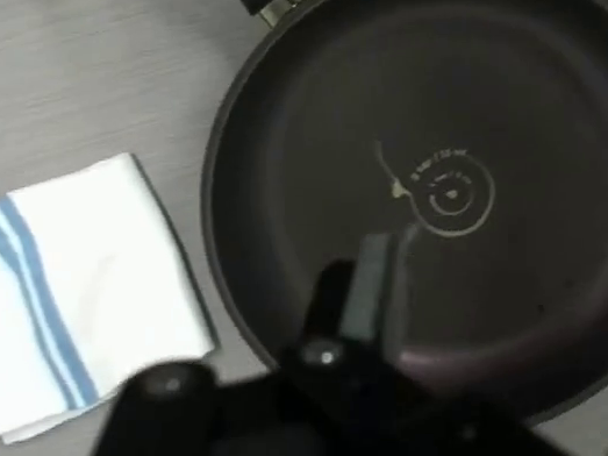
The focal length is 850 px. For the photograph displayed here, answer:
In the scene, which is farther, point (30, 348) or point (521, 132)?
point (30, 348)

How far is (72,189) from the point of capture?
0.581 metres

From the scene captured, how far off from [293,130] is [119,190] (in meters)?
0.118

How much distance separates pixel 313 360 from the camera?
115 mm

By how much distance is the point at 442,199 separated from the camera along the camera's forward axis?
56.1 centimetres

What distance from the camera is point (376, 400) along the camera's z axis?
0.349ft

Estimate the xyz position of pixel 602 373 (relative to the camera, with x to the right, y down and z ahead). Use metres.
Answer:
(0.193, 0.096, 0.537)

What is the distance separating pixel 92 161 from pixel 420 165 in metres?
0.208

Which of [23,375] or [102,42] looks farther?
[23,375]

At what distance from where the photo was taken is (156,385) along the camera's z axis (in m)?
0.109

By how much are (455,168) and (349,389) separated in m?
0.458

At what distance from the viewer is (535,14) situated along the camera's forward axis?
1.639ft

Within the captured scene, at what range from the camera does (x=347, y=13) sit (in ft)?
1.670

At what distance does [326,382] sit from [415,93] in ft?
1.466

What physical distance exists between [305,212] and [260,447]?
18.08 inches

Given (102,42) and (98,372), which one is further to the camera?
(98,372)

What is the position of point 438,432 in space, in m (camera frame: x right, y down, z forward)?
(0.015, 0.022, 0.092)

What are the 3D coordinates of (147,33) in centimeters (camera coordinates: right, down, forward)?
(-9.5, -12.2, 55.3)

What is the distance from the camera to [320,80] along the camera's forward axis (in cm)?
54.1

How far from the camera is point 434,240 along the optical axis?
1.868 feet

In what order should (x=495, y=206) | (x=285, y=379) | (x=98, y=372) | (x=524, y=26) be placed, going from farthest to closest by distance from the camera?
1. (x=98, y=372)
2. (x=495, y=206)
3. (x=524, y=26)
4. (x=285, y=379)

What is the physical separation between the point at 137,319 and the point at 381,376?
1.667ft

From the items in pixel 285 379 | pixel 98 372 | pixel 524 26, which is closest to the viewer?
pixel 285 379
